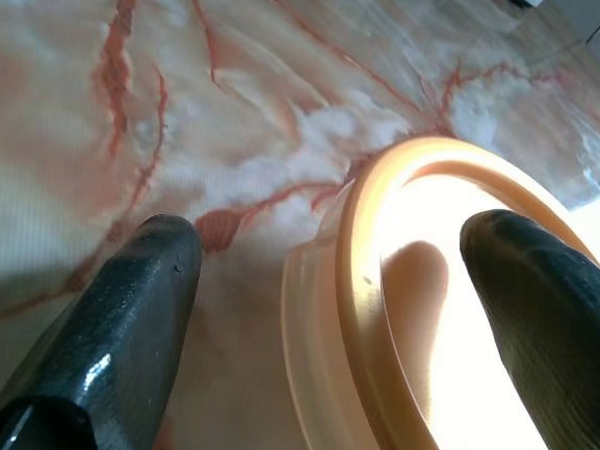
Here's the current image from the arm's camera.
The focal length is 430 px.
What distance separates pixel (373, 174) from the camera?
11.1 cm
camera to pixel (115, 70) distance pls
16.2 cm
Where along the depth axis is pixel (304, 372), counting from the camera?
9.2 cm
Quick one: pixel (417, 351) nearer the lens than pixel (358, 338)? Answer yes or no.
no
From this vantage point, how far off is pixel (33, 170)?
12.8 cm
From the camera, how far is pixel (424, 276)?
11.4 cm
